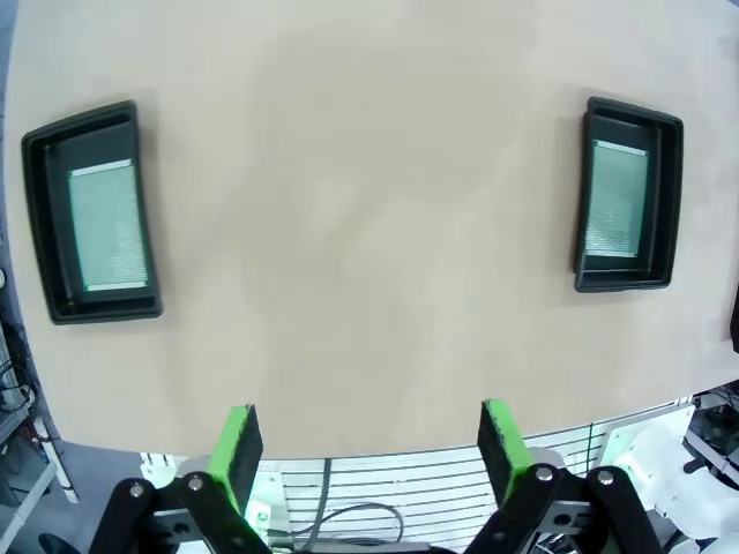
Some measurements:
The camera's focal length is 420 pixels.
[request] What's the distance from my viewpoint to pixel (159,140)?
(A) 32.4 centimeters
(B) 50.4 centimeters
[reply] (A)
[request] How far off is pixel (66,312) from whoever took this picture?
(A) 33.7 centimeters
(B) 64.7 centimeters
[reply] (A)
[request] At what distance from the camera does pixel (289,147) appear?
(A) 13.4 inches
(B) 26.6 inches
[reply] (A)
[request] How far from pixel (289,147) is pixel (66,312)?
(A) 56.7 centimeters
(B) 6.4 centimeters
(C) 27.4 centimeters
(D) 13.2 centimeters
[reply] (C)
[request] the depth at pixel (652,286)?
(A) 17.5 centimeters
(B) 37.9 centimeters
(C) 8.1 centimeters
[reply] (B)
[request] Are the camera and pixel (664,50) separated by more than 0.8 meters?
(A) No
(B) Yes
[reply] (A)
